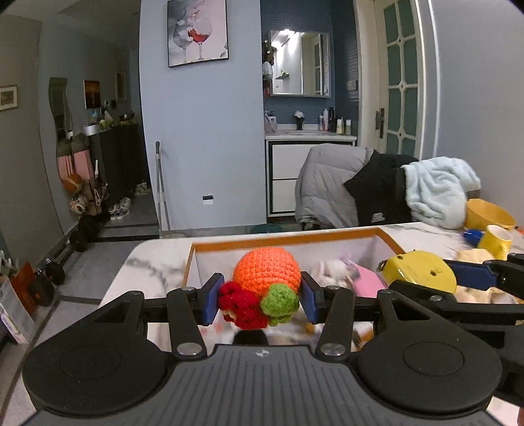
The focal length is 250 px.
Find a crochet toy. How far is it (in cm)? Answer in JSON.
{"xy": [261, 296], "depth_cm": 12.8}
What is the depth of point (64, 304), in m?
1.21
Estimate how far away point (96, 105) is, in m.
2.41
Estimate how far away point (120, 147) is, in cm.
269.6
